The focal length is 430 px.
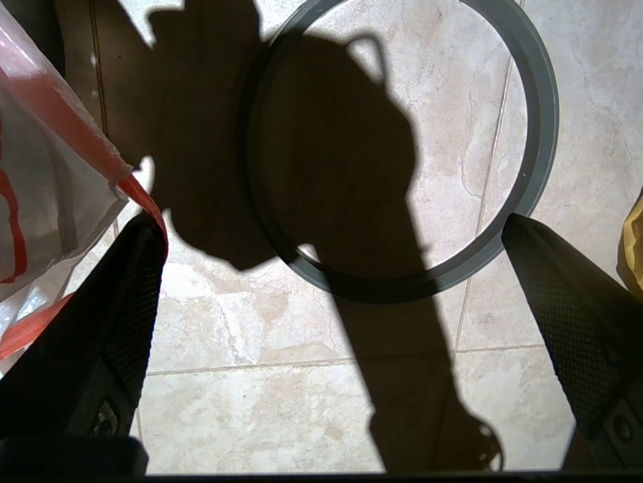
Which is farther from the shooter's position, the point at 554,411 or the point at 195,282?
the point at 554,411

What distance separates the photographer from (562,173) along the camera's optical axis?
0.390 metres

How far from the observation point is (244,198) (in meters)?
0.335

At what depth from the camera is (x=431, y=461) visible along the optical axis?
0.490 meters

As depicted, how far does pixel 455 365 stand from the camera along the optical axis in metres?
0.446

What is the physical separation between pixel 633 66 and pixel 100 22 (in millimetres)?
416

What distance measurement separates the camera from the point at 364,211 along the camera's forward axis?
1.185 ft

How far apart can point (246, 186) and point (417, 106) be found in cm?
14.7

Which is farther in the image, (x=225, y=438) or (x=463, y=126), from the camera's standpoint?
(x=225, y=438)

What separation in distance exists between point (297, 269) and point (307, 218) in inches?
1.69

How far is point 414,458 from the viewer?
0.483 m

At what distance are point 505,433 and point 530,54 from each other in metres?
0.403

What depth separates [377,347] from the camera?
41.5cm

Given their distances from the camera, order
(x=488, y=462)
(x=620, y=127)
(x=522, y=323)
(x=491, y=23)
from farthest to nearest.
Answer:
(x=488, y=462), (x=522, y=323), (x=620, y=127), (x=491, y=23)

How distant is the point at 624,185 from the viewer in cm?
40.8

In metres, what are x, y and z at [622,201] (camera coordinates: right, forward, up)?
(0.286, 0.414, 0.038)

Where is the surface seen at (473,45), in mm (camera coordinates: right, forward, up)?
(116, 331, 150)
